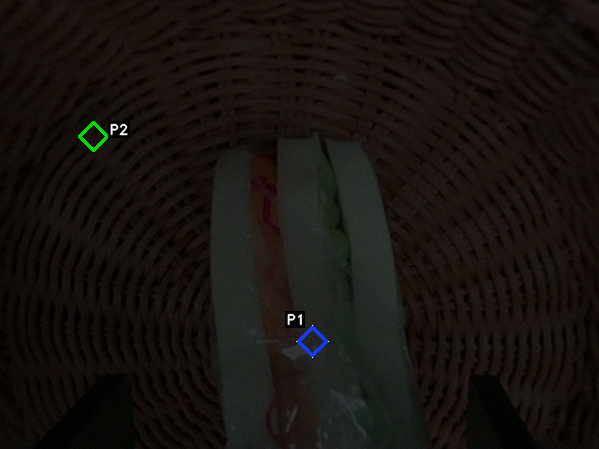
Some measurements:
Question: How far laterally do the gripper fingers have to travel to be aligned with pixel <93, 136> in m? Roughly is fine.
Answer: left: 0.08 m

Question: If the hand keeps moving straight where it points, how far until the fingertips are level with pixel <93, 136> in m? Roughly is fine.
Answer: 0.05 m

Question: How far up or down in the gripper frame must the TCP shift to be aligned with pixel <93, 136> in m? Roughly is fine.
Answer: up: 0.07 m

